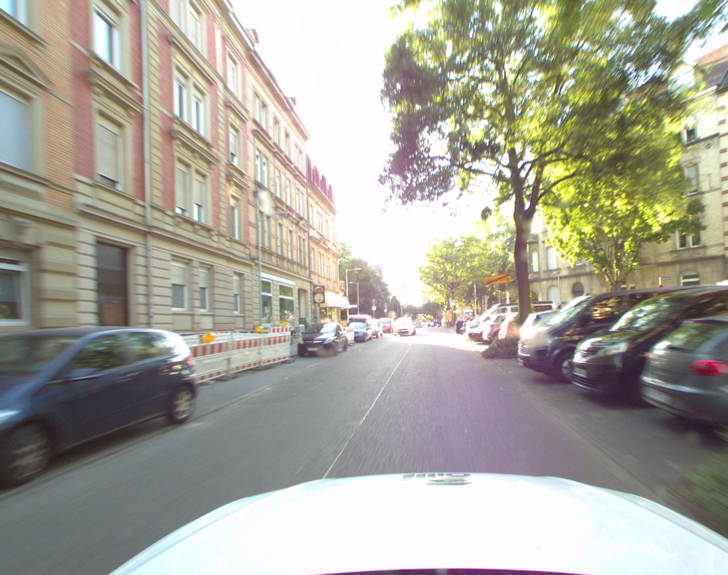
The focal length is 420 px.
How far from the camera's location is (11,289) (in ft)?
38.4

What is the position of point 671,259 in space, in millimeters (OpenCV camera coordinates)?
(22509, -2130, 27660)

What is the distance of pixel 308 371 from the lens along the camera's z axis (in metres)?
13.6

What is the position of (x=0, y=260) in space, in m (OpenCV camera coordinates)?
(-8.07, -0.56, 11.07)

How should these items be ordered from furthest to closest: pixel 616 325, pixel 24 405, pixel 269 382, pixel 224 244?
1. pixel 224 244
2. pixel 269 382
3. pixel 616 325
4. pixel 24 405

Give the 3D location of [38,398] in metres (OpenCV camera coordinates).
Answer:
(-3.42, 1.20, 5.09)

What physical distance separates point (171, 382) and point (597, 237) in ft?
94.3

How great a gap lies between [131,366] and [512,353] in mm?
10982

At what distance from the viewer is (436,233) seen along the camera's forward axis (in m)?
57.2

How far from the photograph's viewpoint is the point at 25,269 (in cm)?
1182

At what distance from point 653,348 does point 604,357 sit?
1.15 metres

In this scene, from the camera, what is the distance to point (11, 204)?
1100 centimetres

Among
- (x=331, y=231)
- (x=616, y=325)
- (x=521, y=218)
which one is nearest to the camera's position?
(x=616, y=325)

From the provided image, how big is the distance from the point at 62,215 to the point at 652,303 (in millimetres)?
14105

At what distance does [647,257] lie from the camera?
1150 inches

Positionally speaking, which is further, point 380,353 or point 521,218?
point 380,353

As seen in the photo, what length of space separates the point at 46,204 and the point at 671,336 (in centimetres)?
1398

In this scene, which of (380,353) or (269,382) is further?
(380,353)

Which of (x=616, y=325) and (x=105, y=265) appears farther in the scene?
(x=105, y=265)

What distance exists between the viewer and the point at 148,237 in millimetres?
15627

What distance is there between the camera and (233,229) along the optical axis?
23061mm

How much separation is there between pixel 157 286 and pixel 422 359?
949cm

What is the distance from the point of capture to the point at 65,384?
543 centimetres
